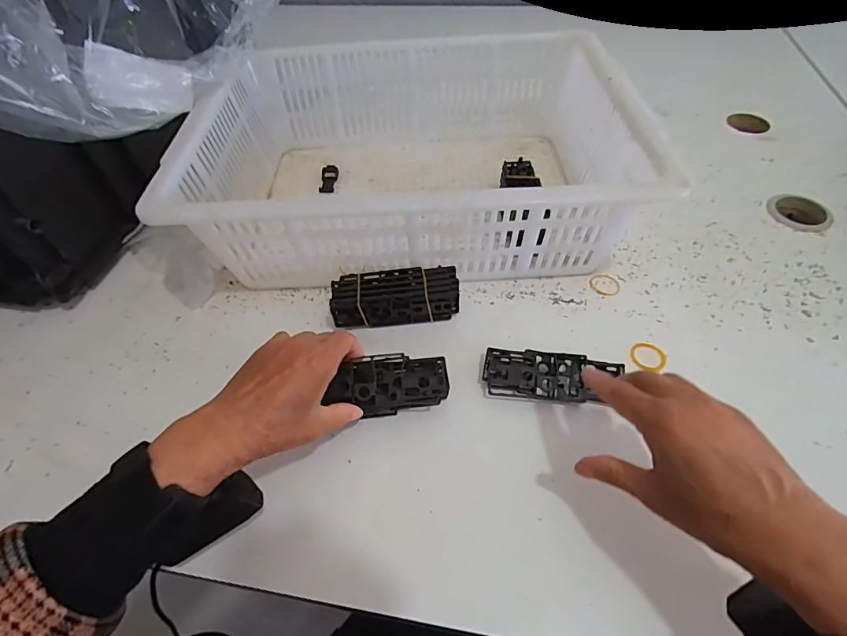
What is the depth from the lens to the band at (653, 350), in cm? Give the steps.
Edge pixels: (630, 357), (667, 357)
Actual span across the line of sight: about 3.6 cm
Span in the image = 667 - 630 = 37 px
Focal length: about 450 px
Distance from the camera = focal length * actual span / span in the image = 450 * 3.6 / 37 = 43.8 cm
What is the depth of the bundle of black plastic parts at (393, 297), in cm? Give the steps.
Edge pixels: (328, 304), (459, 290)
Actual span across the line of sight: about 13.7 cm
Span in the image = sqrt((459 - 328)^2 + (304 - 290)^2) = 132 px
Distance from the camera = focal length * actual span / span in the image = 450 * 13.7 / 132 = 46.7 cm
